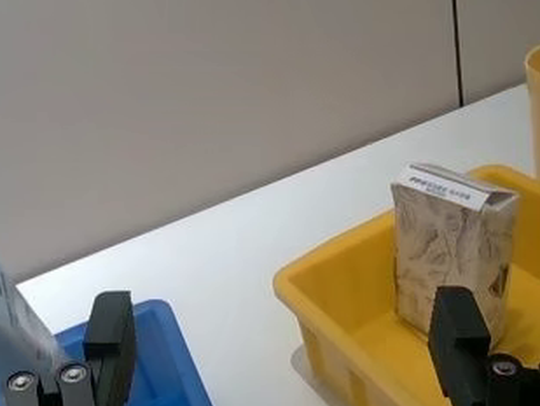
Say whether pixel 20,238 is located less than 30 cm from the camera that shot this.
nope

Say whether pixel 18,51 is located less than 21 cm from the camera that shot this.
nope

Say whether pixel 13,308 is located less than 40 cm from the camera that shot this.
yep

Say whether pixel 500,340 is located less than 61 cm from the camera that shot this.
yep

Say whether pixel 233,230 is located less than 40 cm from the camera that shot this.
nope

Say whether pixel 359,259 is located less than 20 cm from the camera that shot this.
nope

Find the real distance, not the image one, between pixel 20,238 and pixel 359,259.
Looks like 26.9 cm.

